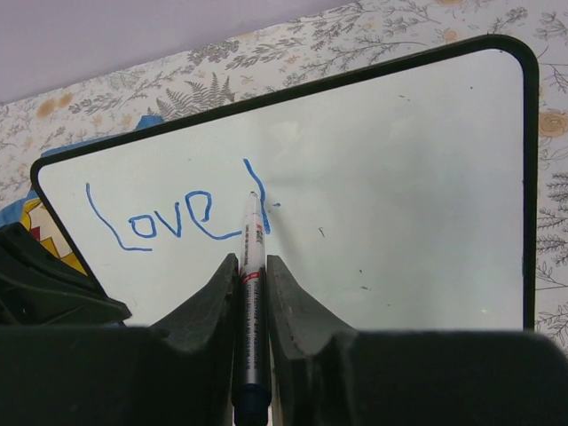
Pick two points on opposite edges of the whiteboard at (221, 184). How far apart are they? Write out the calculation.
Actual size ≈ 29.5 cm
Opposite edges: (35, 184), (533, 184)
Apparent size = 533 - 35 = 498 px
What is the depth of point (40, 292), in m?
0.294
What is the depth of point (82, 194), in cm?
25.7
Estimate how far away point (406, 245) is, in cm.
21.6
